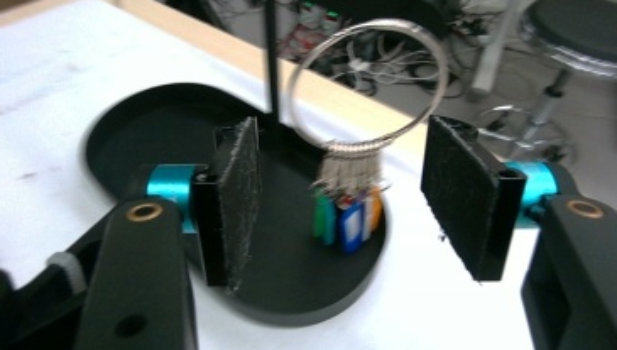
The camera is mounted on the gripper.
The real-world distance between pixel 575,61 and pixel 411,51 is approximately nine hundred seventy-three millimetres.
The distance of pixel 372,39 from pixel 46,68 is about one thousand three hundred forty-three millimetres.
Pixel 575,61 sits seven hundred sixty-eight millimetres from the camera.
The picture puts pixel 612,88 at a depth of one thousand five hundred fifty-seven millimetres.
